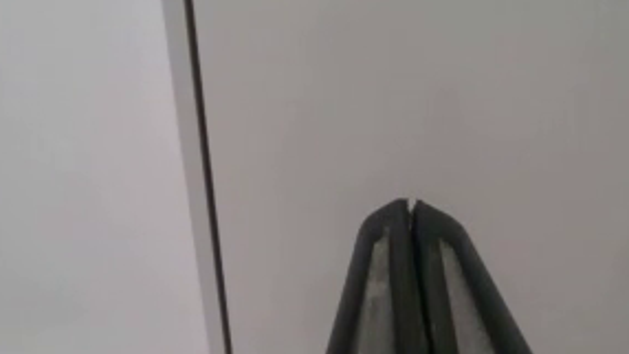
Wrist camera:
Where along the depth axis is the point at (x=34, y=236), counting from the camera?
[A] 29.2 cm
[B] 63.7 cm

[B]

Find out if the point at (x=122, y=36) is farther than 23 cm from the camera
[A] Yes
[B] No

[A]

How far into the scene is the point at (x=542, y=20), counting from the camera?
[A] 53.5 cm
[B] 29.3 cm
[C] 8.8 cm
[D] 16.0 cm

[B]

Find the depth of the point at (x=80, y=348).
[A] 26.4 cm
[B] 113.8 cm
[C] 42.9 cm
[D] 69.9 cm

[D]

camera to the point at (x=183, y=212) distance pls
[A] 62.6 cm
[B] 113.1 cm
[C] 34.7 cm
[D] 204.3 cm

[A]

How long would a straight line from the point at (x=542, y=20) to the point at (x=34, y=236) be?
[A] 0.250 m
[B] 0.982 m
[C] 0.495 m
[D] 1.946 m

[C]

